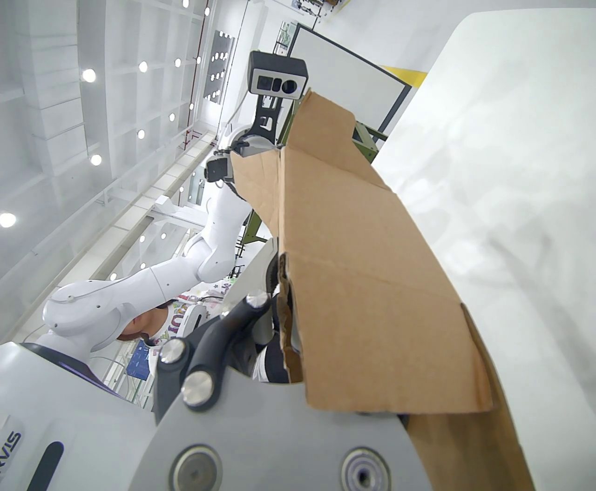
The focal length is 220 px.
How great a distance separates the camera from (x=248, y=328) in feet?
0.248

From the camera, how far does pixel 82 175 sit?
390.6 cm

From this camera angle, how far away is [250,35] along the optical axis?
4979 mm

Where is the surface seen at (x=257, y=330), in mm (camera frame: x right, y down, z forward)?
(-13, 36, 79)

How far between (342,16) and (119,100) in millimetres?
4249

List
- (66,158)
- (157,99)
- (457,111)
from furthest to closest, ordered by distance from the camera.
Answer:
(157,99) > (66,158) > (457,111)

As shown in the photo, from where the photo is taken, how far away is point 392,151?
0.405 metres

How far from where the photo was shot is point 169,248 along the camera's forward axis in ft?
17.968

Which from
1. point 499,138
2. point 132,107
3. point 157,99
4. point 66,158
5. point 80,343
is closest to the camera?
point 499,138

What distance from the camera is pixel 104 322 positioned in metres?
0.411

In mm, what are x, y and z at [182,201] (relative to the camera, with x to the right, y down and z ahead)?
(-2916, -841, 5802)

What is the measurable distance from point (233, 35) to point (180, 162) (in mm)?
3481

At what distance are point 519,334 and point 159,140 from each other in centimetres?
697.2

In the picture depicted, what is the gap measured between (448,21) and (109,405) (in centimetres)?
204.5

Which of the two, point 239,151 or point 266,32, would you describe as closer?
point 239,151

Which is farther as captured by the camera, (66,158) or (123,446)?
(66,158)

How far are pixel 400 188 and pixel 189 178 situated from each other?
6.461 m

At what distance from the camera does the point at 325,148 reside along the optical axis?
0.402 ft

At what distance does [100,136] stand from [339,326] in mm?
5691

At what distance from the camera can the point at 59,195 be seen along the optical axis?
358.7cm

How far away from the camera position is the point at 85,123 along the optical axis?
12.500 ft

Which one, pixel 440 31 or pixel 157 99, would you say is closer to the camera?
pixel 440 31

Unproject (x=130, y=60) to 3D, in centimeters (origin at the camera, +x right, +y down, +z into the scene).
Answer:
(-305.5, -325.7, 387.4)
